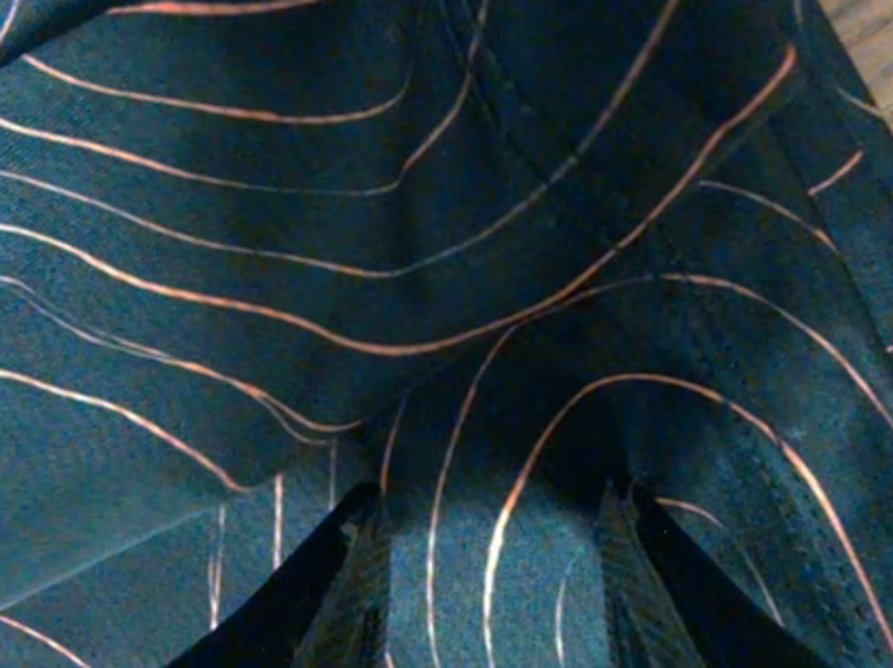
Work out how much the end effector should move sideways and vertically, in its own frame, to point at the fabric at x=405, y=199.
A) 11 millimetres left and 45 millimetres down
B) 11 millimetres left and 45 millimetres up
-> B) 11 millimetres left and 45 millimetres up
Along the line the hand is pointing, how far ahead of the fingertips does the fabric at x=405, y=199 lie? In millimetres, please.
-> 11 millimetres
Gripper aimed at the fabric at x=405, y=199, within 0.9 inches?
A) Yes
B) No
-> B) No
